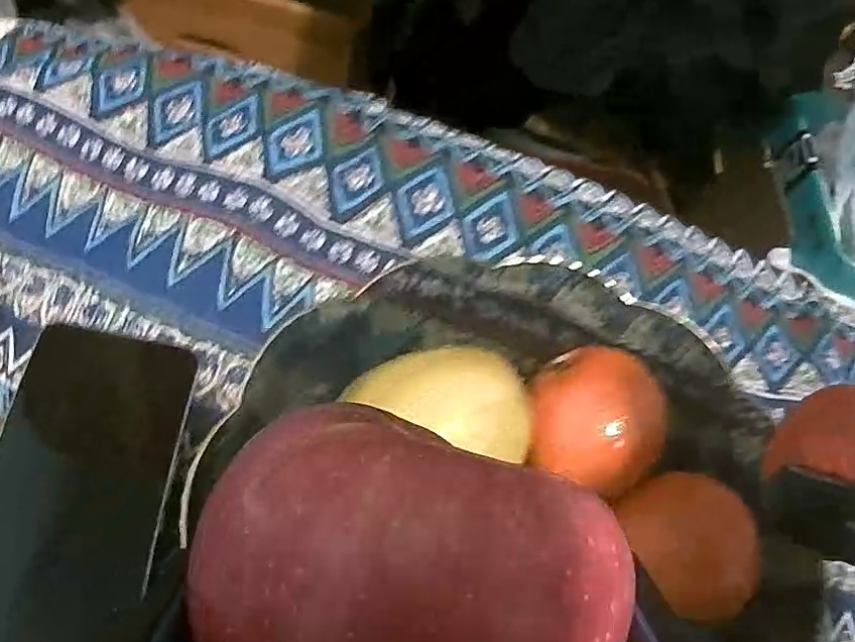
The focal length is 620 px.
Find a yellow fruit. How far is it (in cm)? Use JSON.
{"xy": [463, 393], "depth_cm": 19.8}
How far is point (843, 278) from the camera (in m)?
0.420
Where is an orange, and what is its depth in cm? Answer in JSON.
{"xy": [693, 534], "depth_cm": 20.0}
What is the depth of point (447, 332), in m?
0.278
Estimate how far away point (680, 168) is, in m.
0.687
